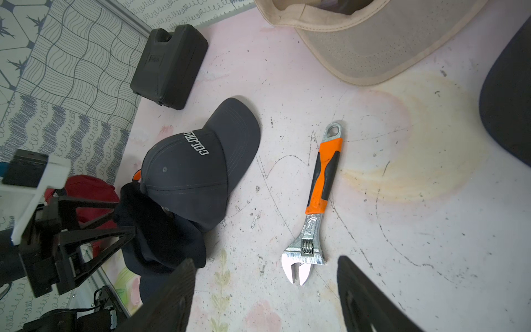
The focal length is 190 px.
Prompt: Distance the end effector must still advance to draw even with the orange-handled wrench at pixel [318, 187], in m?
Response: 0.140 m

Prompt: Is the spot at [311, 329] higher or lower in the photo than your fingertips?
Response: lower

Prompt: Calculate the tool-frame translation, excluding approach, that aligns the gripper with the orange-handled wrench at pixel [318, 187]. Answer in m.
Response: right 0.070 m and down 0.047 m

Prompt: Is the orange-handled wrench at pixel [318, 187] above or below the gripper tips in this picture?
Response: above

